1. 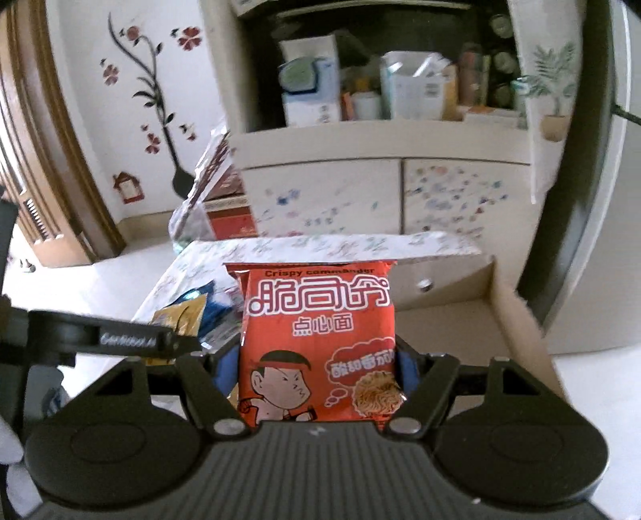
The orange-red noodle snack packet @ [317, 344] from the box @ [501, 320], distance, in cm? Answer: Around 31.1 centimetres, point to point.
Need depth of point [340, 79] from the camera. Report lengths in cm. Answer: Depth: 41.2 centimetres.
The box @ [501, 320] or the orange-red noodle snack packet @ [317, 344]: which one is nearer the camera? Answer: The orange-red noodle snack packet, I think.
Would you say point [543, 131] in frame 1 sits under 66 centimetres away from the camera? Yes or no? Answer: Yes.
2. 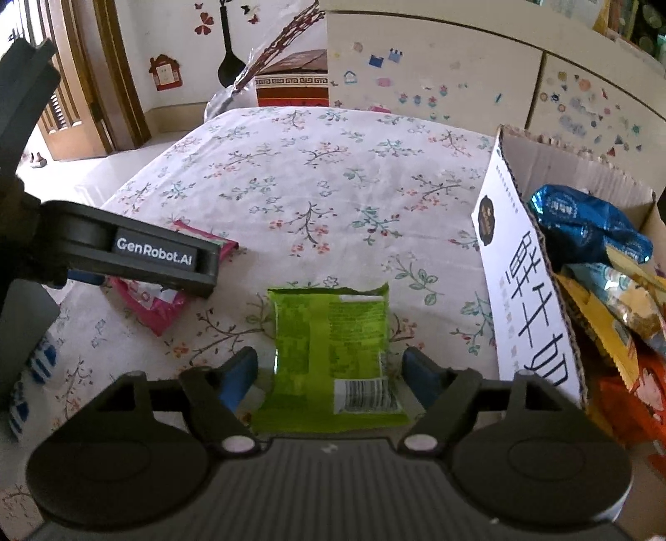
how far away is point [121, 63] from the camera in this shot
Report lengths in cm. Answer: Depth: 74.9 centimetres.
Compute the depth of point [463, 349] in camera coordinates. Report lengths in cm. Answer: Close to 16.3 centimetres.
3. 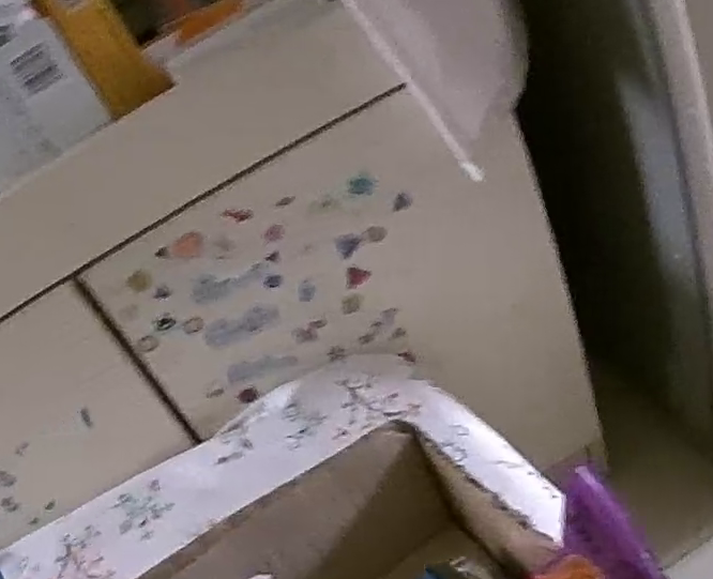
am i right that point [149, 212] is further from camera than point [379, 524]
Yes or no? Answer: Yes.
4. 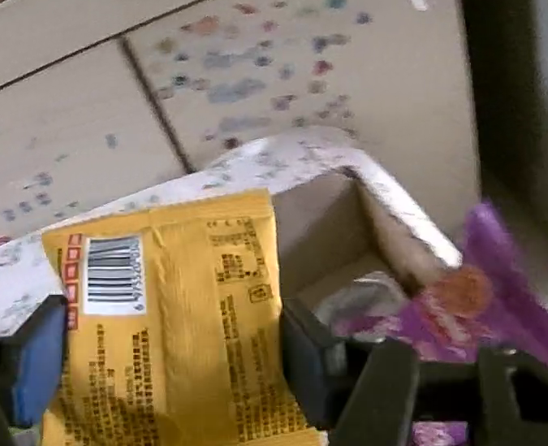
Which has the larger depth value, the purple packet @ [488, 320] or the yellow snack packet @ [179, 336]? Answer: The purple packet is the farther one.
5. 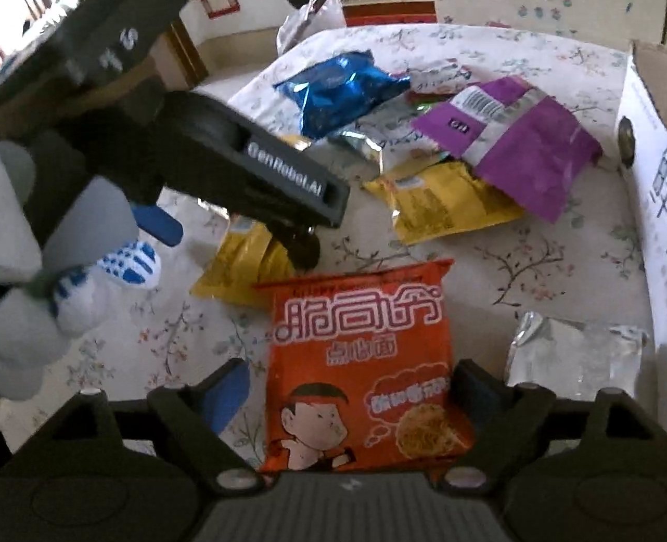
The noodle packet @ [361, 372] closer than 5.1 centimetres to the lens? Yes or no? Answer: No.
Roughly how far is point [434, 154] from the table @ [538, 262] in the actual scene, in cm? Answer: approx 9.3 centimetres
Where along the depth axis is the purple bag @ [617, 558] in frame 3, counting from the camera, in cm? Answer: Somewhere near 20.7 centimetres.
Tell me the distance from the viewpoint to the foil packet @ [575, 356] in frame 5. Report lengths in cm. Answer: Close to 12.8 centimetres.
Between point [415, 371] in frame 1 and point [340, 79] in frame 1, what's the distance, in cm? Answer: About 46.5 centimetres apart.
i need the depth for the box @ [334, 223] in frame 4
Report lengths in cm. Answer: 36.8 centimetres.
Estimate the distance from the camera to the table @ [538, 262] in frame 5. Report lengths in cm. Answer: The depth is 18.4 centimetres.
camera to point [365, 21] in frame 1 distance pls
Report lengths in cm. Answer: Looks like 36.2 centimetres.
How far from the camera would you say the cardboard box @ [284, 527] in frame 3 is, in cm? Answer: 32.5 centimetres or so.
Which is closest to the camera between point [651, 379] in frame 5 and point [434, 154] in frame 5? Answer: Point [651, 379] in frame 5 is in front.
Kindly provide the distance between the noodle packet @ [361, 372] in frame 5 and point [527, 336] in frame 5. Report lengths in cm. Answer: 7.2 centimetres or so.
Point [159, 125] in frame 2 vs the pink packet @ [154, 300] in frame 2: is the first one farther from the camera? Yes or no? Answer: Yes.
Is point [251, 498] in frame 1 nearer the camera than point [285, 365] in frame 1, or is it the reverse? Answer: Pretty sure it's point [251, 498] in frame 1.
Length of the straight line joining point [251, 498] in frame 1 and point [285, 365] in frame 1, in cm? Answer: It's about 7.3 centimetres.
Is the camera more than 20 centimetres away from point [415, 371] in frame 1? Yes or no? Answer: No.
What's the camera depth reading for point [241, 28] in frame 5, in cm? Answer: It's 105.0 centimetres away.
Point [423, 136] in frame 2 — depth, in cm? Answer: Estimated at 31.9 centimetres.
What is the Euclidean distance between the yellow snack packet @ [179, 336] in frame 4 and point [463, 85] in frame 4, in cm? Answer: Approximately 46.4 centimetres.
